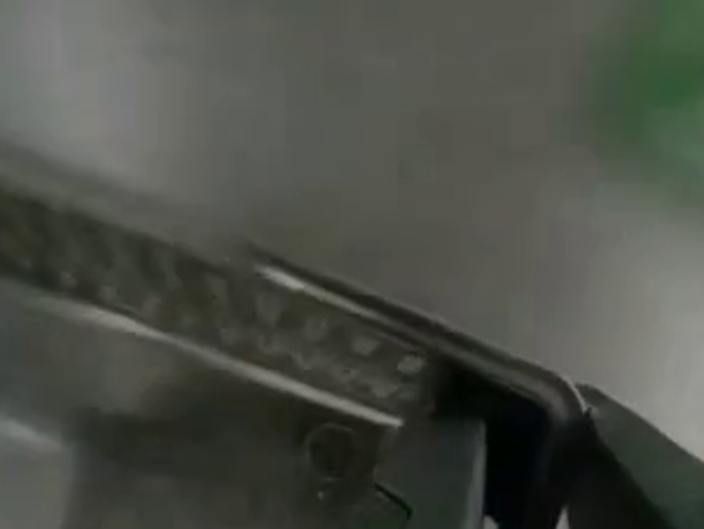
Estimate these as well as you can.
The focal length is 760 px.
Give me the depth of point (534, 155). Measure in inches. Roughly is fine. Answer: That's 6 in.
Tell me the distance between point (40, 473) and point (695, 399). Measure in inches. Roughly is fine. Answer: They're about 5 in apart.
Which is closer: point (695, 399), point (40, 473)? Answer: Should be point (40, 473).
Which has the lower depth value, point (370, 146) or point (5, 347)? Answer: Point (5, 347), it seems.
Point (92, 134) — depth? Measure in inches. Roughly is fine. Answer: 6 in or so.
Looking at this photo, what's the depth of point (136, 92)? Measure in inches. Roughly is fine. Answer: About 6 in from the camera.
